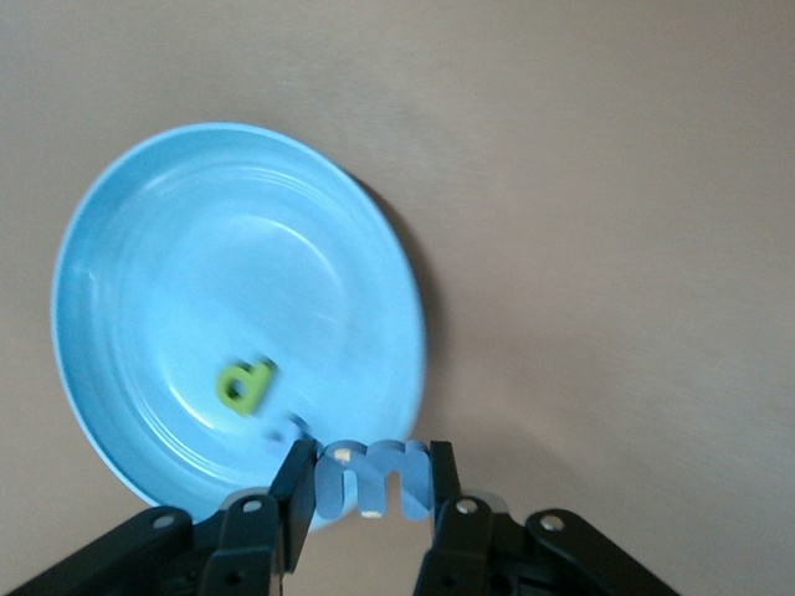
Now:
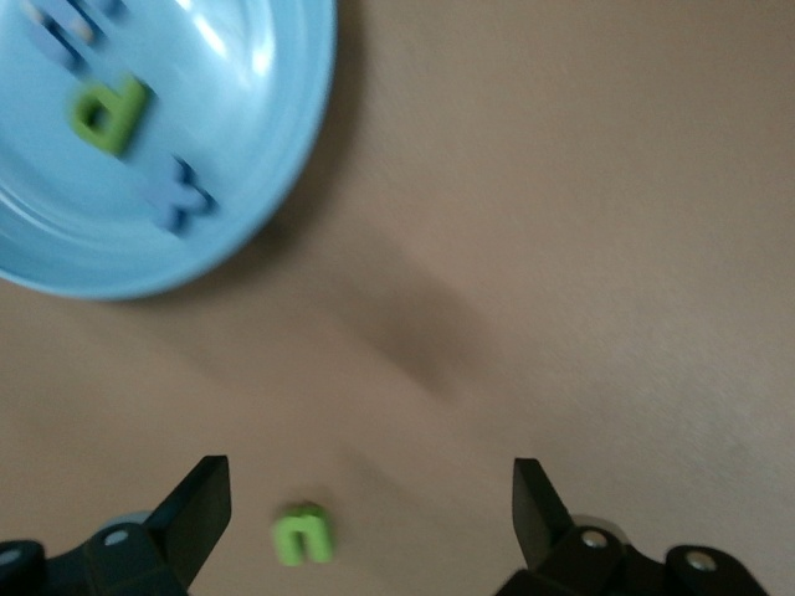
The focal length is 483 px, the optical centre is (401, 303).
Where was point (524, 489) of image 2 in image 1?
on the gripper
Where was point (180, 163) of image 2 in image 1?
[298, 422]
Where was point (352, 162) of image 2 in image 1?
[433, 419]
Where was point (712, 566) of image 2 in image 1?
on the gripper
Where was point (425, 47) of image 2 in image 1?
[490, 333]
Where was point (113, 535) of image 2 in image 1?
on the gripper
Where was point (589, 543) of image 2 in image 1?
on the gripper
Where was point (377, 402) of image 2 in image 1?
out of view
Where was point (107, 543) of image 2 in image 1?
on the gripper
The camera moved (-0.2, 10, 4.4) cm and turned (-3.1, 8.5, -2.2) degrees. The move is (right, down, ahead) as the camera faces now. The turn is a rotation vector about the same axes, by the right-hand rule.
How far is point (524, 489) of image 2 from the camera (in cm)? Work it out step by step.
In image 1: it moves with the camera, so can't triangulate
Depth by eye ~ 13.4 cm
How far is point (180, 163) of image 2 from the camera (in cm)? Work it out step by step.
In image 1: (298, 422)
Lens distortion: small
With the camera's turn undone = (298, 422) rotated by (3.1, -8.5, 2.2) degrees = (218, 394)
Disparity in y = 394 - 163 = 231 px
Pixels from centre = 394 - 303 = 91 px
Depth = (focal length * move down - pixels from centre * move ahead) / disparity = (483 * 10 - 91 * 4.4) / 231 = (4830 - 400.4) / 231 = 4429.6 / 231 = 19.2 cm
